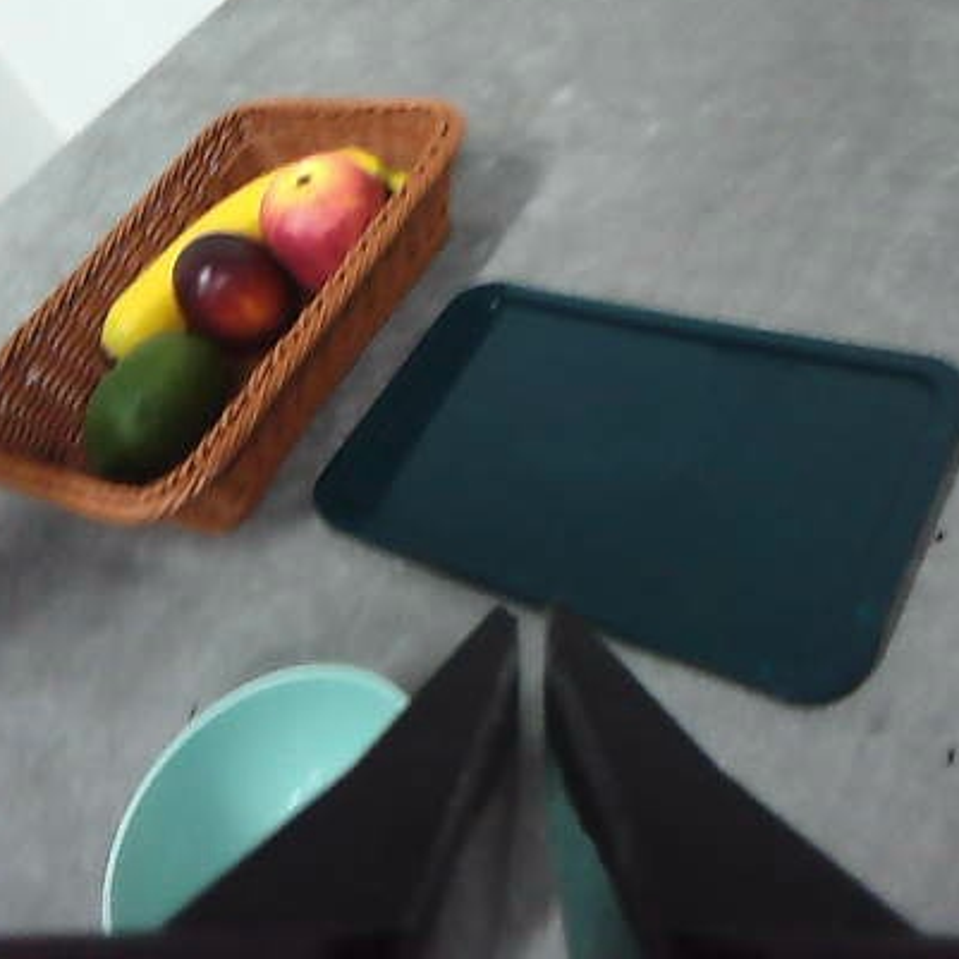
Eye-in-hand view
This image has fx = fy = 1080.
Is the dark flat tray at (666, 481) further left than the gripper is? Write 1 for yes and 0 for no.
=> 0
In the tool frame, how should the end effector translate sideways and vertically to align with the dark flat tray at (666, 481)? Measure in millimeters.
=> Move the gripper 59 mm to the right and 134 mm down.
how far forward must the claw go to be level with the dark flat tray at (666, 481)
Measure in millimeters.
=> About 309 mm along the axis.
